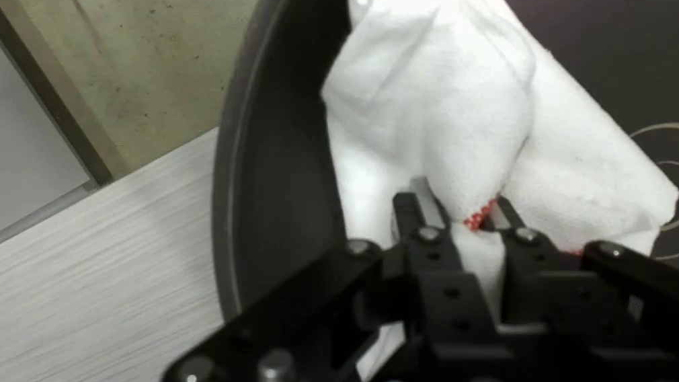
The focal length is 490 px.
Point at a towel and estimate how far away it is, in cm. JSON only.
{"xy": [458, 105], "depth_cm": 13.8}
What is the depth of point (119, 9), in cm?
110.1
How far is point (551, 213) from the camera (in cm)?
15.3
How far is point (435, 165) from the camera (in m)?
0.145
